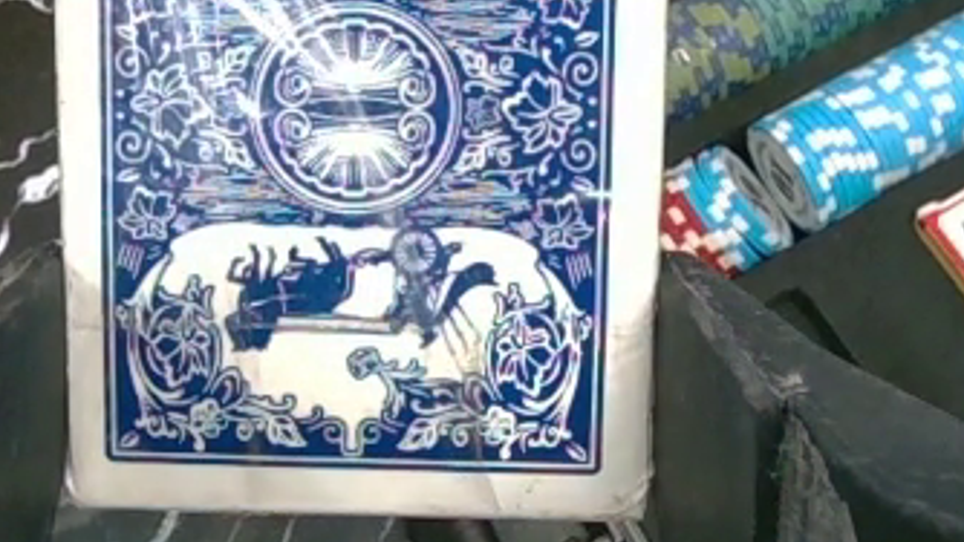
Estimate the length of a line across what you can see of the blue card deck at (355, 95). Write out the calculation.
True size ≈ 6.4 cm
Edge pixels: (62, 95), (659, 95)
Size in the image = 659 − 62 = 597 px
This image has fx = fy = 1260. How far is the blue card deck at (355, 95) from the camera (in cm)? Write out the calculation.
Depth = focal length × true size ÷ size in the image = 1260 × 6.4 ÷ 597 = 13.5 cm
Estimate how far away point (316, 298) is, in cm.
13.4
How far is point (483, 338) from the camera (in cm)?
13.4
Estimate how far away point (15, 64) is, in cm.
50.5
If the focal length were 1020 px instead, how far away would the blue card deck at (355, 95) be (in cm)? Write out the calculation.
Depth = focal length × true size ÷ size in the image = 1020 × 6.4 ÷ 597 = 10.9 cm
